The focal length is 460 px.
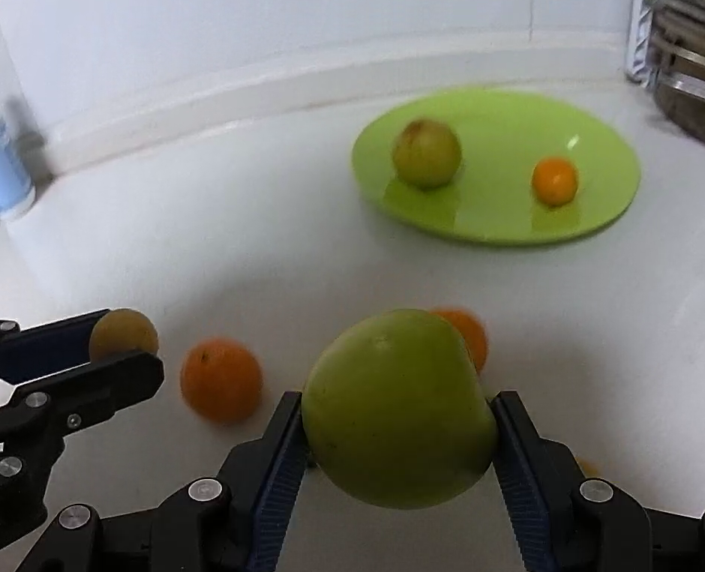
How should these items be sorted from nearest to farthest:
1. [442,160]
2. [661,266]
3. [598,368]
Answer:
[598,368] → [661,266] → [442,160]

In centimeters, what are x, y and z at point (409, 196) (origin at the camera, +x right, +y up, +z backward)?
(3.8, 6.1, -30.5)

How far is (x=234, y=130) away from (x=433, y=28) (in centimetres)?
23.1

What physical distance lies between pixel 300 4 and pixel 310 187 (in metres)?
0.20

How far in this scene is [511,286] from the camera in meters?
0.25

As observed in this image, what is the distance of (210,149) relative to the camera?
0.43 metres

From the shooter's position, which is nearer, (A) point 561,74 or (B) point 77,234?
(B) point 77,234

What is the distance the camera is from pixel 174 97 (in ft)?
1.45

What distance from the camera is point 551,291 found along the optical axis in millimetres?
244

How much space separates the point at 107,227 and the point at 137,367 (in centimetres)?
28.2

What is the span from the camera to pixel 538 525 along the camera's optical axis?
0.07 meters

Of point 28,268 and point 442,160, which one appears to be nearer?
point 442,160

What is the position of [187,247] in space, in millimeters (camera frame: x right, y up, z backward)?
(-122, 28, -324)

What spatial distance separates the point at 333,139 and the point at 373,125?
1.91 inches

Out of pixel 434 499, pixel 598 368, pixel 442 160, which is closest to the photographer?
pixel 434 499

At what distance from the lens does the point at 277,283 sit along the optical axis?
0.927ft

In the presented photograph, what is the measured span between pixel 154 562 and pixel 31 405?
7.5 centimetres

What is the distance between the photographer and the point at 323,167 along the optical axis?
0.37 meters

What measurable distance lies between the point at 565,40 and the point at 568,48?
1.2 cm

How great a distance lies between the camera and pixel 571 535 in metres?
0.06

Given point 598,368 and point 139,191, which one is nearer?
point 598,368

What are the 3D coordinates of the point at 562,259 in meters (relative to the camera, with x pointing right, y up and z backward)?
(0.126, 0.016, -0.259)

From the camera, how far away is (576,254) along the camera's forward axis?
0.26 m
